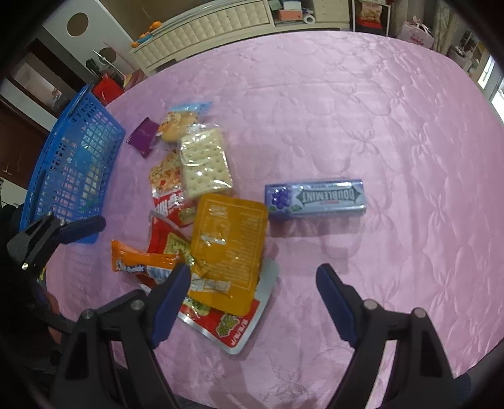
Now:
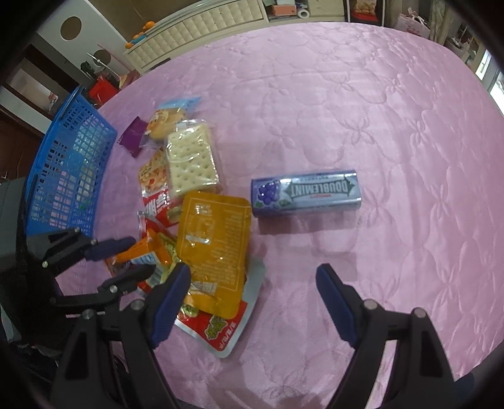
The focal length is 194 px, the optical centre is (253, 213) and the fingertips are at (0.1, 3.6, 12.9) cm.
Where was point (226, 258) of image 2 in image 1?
[240, 258]
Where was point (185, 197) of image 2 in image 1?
[200, 199]
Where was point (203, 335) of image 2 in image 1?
[214, 333]
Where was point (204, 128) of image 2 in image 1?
[217, 133]
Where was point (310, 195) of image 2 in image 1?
[320, 201]
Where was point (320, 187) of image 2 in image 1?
[329, 195]
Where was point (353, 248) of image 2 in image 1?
[357, 251]
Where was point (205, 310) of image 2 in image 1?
[217, 308]
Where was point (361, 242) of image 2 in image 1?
[364, 246]
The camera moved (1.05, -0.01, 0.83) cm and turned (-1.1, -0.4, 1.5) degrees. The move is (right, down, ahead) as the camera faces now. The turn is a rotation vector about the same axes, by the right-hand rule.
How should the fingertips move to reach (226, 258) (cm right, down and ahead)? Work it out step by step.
Same point in image 1: (240, 258)
Lens distortion: small
With the camera's turn undone = (240, 258) rotated by (1.1, 0.4, -1.5) degrees = (243, 254)
Shift in x = 243 - 226 = 17 px
Pixels from centre = 243 - 253 = -10 px
Depth = (focal length * move right - pixels from centre * move ahead) / shift = (194 * 1.05 - (-10) * 0.83) / 17 = (203.7 - (-8.3)) / 17 = 212 / 17 = 12.5 cm
Right of the camera = (x - centre x) * depth / focal length = (226 - 253) * 12.5 / 194 = -1.7 cm
Down from the camera = (y - centre y) * depth / focal length = (258 - 213) * 12.5 / 194 = 2.9 cm
From the fingertips = (right, down, depth) - fingertips = (-1.7, 2.9, 12.5) - (0.1, 3.6, 12.9) = (-1.8, -0.7, -0.4) cm
Would the fingertips close on that exact spot? yes
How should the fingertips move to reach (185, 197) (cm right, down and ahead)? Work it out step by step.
Same point in image 1: (200, 199)
Lens distortion: too large to triangulate
Depth by eye ≈ 14.9 cm
Right of the camera ≈ -5.5 cm
Down from the camera ≈ -1.2 cm
From the fingertips = (right, down, depth) - fingertips = (-5.5, -1.2, 14.9) - (0.1, 3.6, 12.9) = (-5.6, -4.8, 2.0) cm
Would the fingertips close on that exact spot? no
